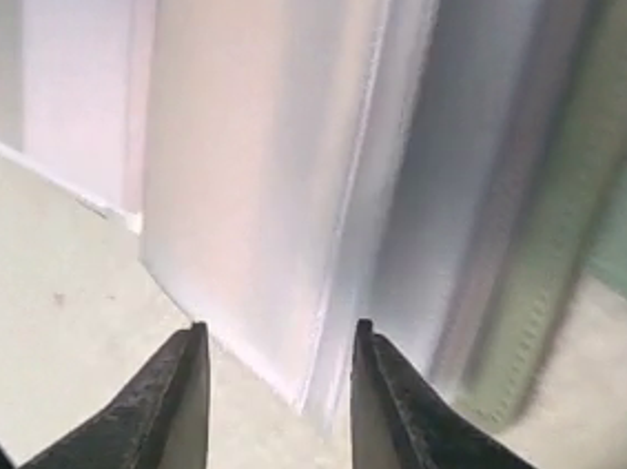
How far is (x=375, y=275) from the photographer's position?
0.167 metres

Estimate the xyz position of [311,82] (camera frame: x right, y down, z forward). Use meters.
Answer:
(-0.001, -0.024, 0.154)

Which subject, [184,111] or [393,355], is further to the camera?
[184,111]

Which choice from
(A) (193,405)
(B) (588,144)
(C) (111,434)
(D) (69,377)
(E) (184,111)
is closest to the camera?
(C) (111,434)

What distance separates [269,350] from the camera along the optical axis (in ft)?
0.598

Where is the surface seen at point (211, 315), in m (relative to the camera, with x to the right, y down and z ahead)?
(-0.021, 0.016, 0.191)

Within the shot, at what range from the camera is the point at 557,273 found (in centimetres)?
16.0

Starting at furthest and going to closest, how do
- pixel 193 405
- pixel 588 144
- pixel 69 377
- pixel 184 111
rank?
pixel 69 377 > pixel 184 111 > pixel 588 144 > pixel 193 405

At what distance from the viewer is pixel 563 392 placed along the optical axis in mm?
172

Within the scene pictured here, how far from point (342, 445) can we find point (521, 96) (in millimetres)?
103

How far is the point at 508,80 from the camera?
138mm

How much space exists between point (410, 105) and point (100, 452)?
0.076m

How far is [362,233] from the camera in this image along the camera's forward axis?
15.8cm

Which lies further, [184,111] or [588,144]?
[184,111]

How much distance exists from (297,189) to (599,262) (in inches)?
2.00

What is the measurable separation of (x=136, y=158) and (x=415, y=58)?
0.075 m

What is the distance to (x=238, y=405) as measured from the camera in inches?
9.10

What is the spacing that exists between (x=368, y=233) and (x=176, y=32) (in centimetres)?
5.2

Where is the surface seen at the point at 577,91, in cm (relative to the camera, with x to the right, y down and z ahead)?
(3.9, -2.1, 14.5)

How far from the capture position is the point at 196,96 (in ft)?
0.578

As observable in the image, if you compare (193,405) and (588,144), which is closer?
(193,405)

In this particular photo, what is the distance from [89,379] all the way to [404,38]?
161 mm

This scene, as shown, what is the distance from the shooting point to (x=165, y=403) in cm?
10.7
